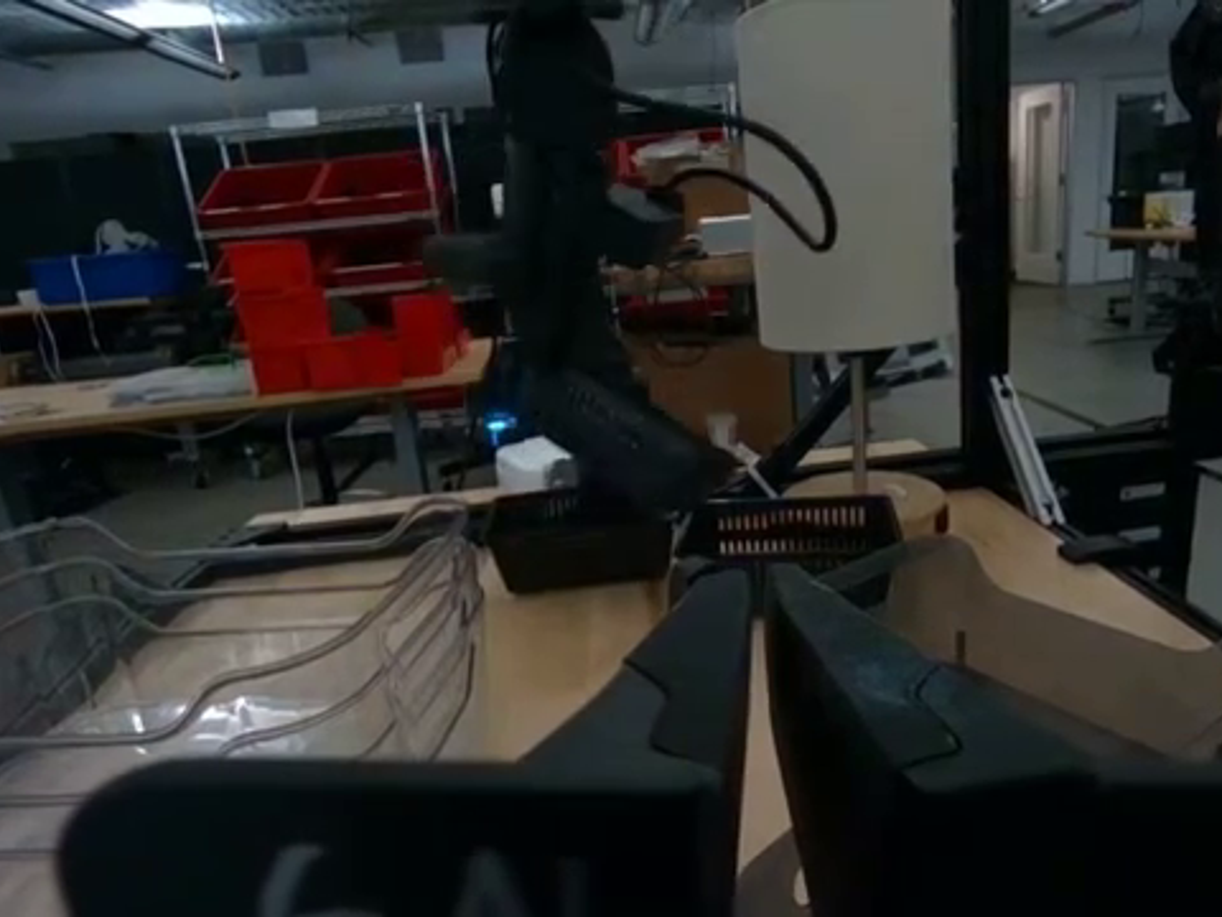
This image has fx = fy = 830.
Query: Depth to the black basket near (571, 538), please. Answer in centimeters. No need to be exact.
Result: 66 centimeters
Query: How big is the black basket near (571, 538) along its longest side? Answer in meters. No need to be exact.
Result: 0.14 meters
